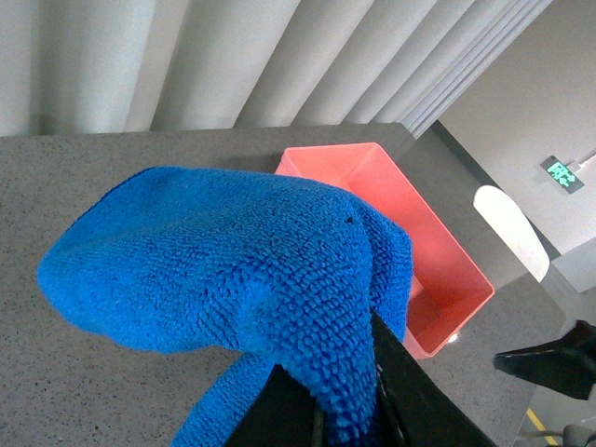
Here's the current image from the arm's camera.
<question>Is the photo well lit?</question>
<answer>Yes, evenly lit and clear</answer>
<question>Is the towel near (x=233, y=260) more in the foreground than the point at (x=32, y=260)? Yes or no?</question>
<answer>Yes.</answer>
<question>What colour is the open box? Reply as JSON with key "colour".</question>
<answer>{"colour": "red"}</answer>
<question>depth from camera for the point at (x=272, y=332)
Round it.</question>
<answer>7 cm or so.</answer>
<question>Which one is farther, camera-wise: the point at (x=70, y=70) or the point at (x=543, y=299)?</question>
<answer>I'd go with the point at (x=543, y=299).</answer>
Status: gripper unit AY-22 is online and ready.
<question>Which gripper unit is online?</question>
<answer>Gripper unit AY-22 is online.</answer>
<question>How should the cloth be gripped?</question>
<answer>Pinch a fold and lift gently</answer>
